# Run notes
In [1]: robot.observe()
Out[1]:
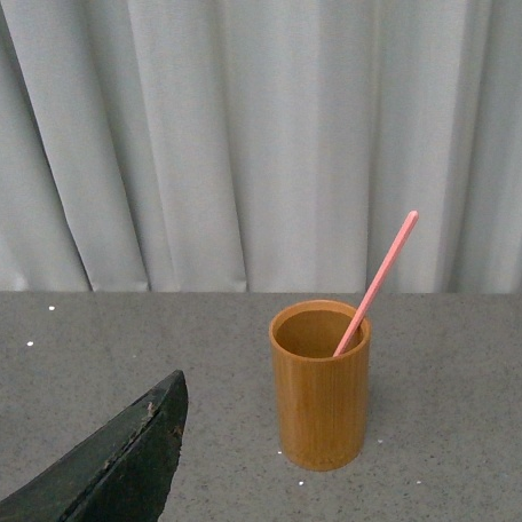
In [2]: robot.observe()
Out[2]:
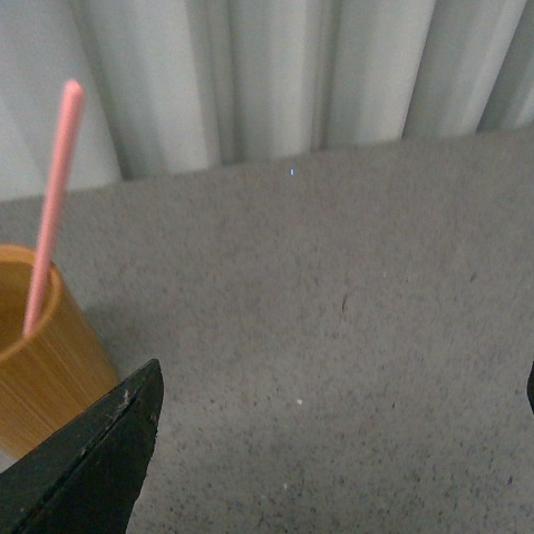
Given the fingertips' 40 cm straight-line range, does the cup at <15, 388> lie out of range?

No.

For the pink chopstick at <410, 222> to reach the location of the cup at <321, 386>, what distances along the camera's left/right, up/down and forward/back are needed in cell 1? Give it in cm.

7.0 cm left, 12.6 cm down and 0.9 cm back.

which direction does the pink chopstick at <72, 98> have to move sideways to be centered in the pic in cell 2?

Right.

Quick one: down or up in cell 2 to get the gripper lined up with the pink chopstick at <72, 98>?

Up.

